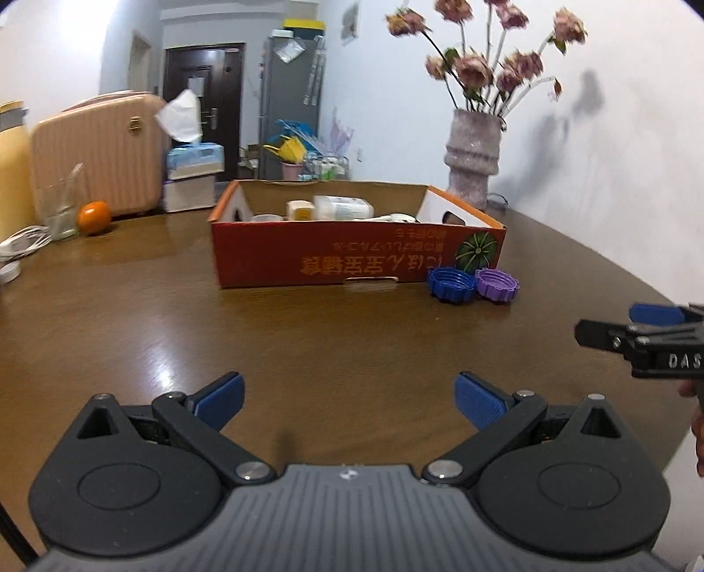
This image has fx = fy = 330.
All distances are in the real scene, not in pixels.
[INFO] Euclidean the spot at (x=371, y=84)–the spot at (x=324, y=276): 72 in
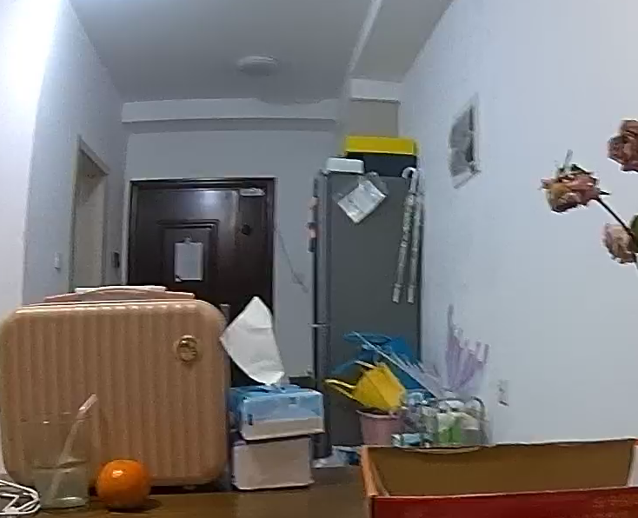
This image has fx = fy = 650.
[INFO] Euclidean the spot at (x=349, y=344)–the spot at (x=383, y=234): 24 in
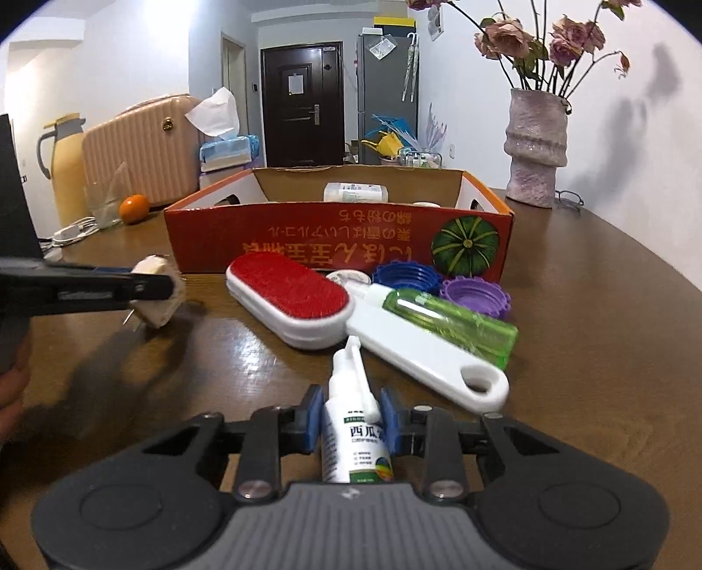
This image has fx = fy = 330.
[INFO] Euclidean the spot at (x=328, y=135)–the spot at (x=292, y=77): 41 in
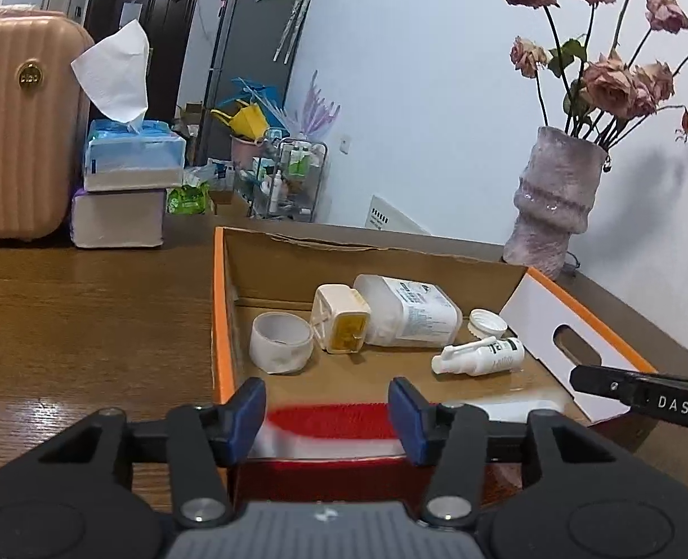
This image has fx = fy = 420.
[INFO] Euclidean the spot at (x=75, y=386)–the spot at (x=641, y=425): 15 in
